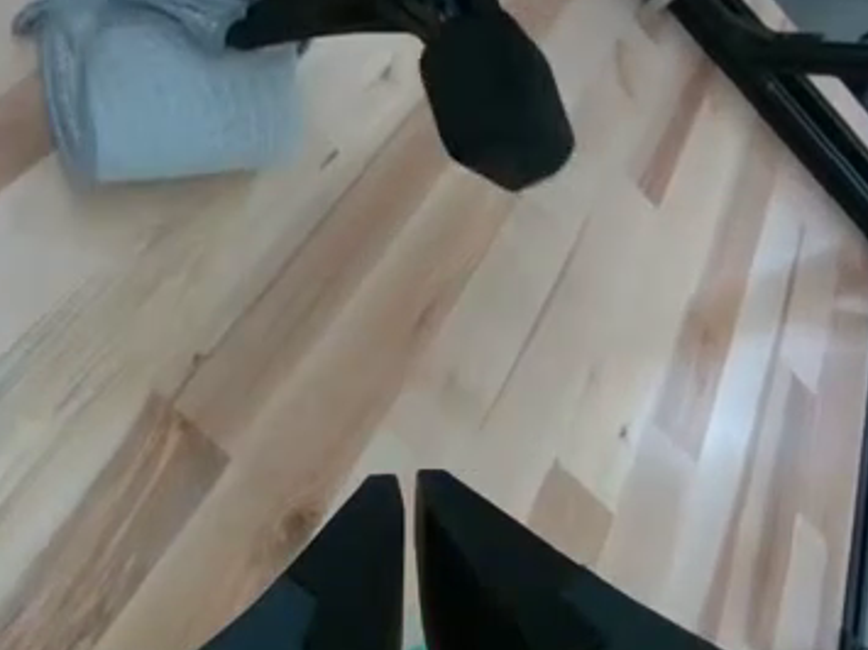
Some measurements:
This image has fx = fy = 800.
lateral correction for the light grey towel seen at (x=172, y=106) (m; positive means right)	-0.073
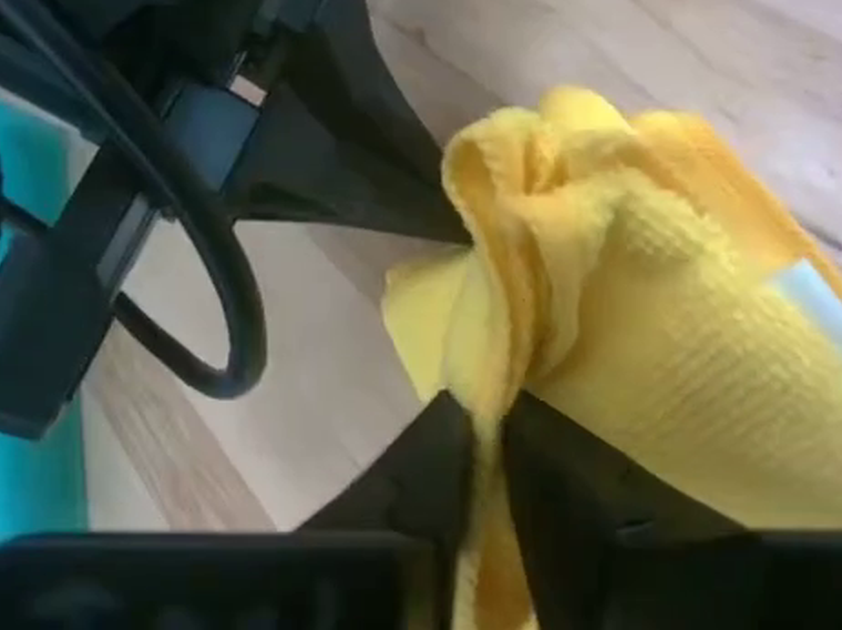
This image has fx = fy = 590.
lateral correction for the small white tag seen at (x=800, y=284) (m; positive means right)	+0.062
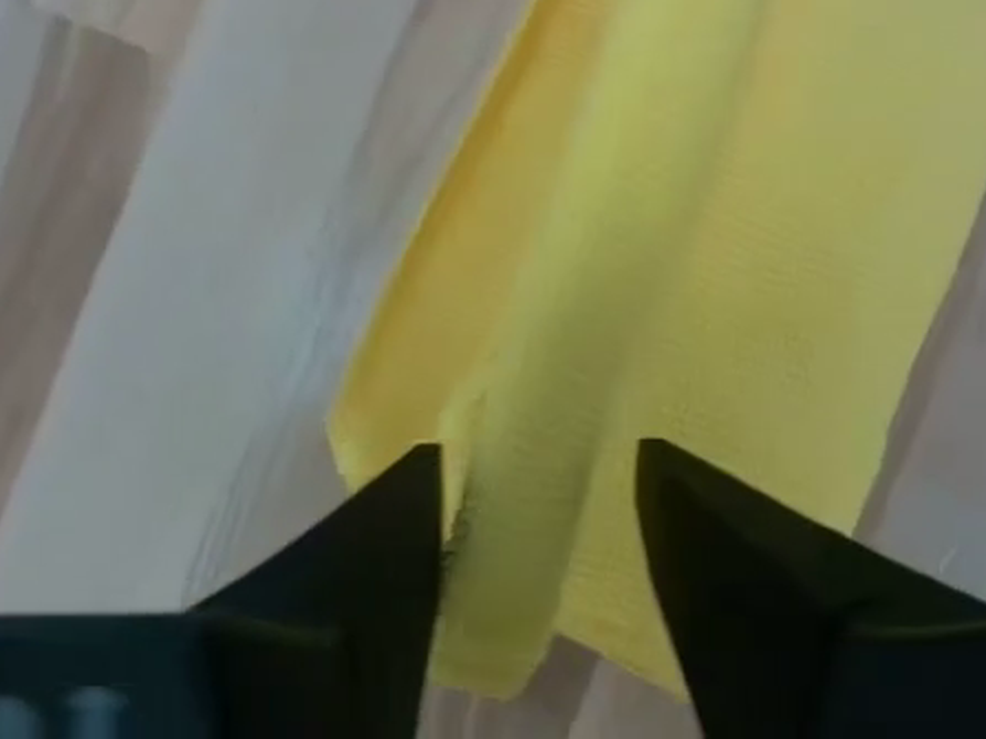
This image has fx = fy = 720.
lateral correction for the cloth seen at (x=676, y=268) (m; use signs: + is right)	+0.029
